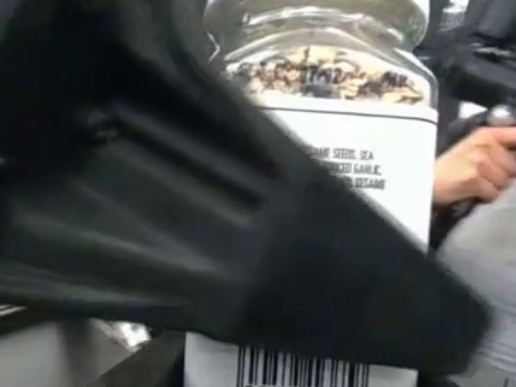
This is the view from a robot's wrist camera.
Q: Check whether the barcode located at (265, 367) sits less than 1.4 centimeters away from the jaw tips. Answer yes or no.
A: no
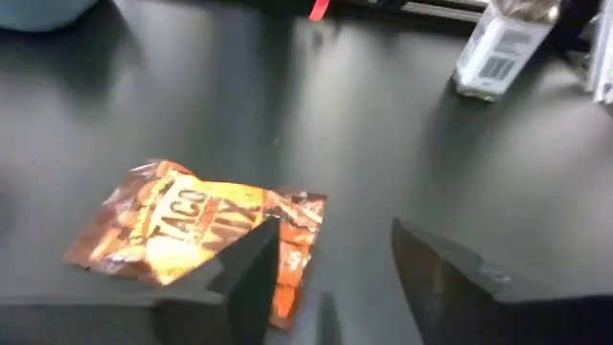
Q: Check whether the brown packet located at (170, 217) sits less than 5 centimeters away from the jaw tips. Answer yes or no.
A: no
